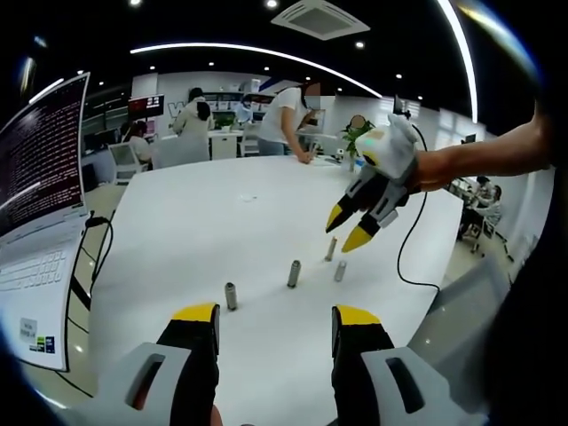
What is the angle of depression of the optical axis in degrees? 28°
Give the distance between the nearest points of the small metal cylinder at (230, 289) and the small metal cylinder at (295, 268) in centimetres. 10 cm
